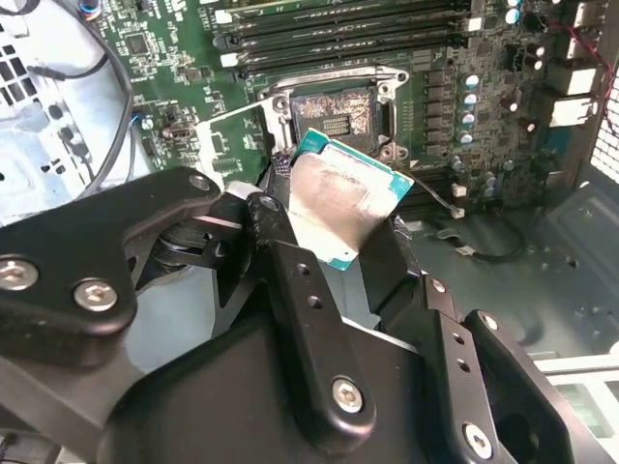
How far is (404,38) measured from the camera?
0.793 feet

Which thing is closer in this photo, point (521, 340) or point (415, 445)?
point (415, 445)

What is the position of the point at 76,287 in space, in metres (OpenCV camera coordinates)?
(-0.036, 0.009, 0.060)

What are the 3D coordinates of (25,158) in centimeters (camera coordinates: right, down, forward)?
(-15.0, -3.9, 20.2)

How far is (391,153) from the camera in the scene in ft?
0.917

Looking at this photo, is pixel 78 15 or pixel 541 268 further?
pixel 541 268

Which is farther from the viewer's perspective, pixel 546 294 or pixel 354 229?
pixel 546 294

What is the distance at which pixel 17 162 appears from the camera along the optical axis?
0.204 metres

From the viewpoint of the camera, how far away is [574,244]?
0.782 feet

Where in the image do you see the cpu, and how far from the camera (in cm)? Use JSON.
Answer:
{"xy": [340, 196], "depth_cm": 14.3}

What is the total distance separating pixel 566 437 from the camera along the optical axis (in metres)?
0.080

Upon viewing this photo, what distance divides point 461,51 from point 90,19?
23.4 centimetres

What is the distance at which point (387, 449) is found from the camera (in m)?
0.064

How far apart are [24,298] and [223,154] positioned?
245 mm

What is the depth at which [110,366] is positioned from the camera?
2.39 inches

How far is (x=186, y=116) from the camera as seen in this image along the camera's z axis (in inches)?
10.73

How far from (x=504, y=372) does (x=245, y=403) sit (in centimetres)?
7.2

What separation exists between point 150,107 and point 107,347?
24.7 cm
